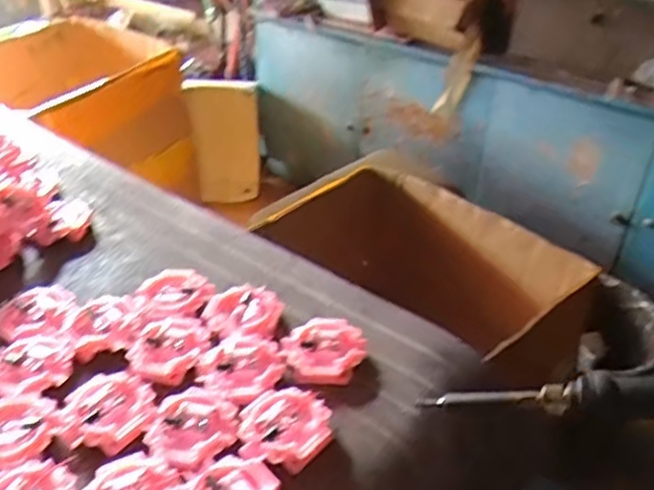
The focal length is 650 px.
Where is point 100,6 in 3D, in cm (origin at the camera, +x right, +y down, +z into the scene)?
(-76.3, -80.3, 217.6)

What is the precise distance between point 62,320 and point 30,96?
1.25m

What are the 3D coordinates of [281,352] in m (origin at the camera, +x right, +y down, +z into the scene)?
(-0.031, 0.074, 0.442)

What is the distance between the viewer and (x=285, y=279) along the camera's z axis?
20.65 inches

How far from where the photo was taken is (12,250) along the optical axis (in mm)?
538

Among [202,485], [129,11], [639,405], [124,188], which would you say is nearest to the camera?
[639,405]

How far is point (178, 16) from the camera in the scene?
7.267 feet

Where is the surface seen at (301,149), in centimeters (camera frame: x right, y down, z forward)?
(-7.1, -26.0, 176.7)

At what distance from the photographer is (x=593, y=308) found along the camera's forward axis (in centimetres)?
109.9

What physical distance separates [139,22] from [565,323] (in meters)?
1.86

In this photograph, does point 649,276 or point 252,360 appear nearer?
point 252,360

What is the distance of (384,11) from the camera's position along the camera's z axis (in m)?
1.49

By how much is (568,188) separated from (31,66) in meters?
1.27

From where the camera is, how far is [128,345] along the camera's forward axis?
0.45 m

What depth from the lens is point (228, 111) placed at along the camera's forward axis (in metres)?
1.71

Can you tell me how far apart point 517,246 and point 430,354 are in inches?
18.84

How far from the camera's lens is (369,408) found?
41.7 cm

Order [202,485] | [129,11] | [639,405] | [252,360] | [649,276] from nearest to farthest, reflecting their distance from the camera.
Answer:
1. [639,405]
2. [202,485]
3. [252,360]
4. [649,276]
5. [129,11]

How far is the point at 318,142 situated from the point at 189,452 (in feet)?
4.54

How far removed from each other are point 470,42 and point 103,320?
103.3 centimetres

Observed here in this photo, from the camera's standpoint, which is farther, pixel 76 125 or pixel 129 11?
pixel 129 11

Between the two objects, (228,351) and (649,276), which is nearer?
(228,351)

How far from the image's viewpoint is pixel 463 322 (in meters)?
1.05
